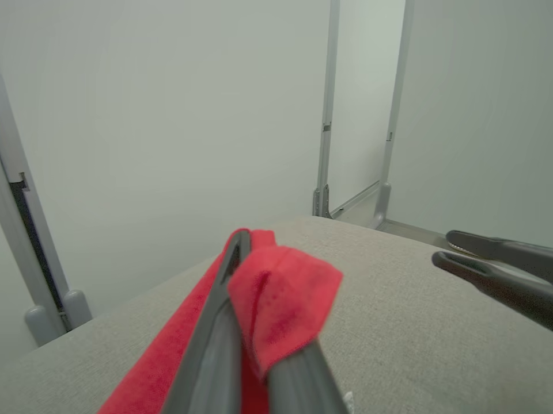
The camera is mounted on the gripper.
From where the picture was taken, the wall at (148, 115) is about 632 millimeters away.
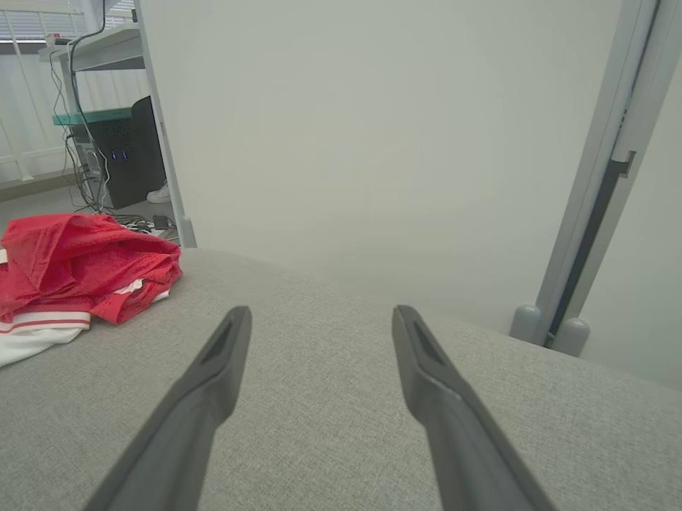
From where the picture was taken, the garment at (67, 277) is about 328 millimeters away.
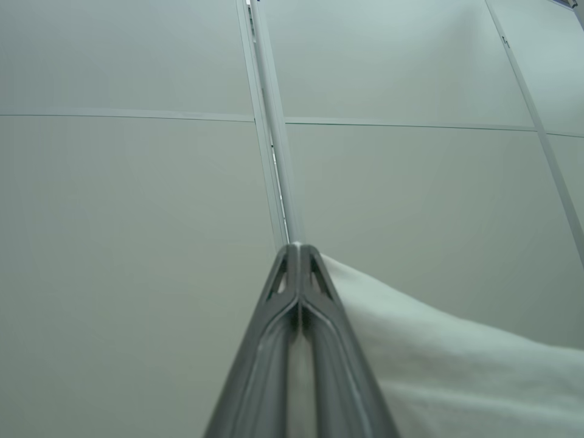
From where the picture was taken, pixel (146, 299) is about 557 millimeters away.
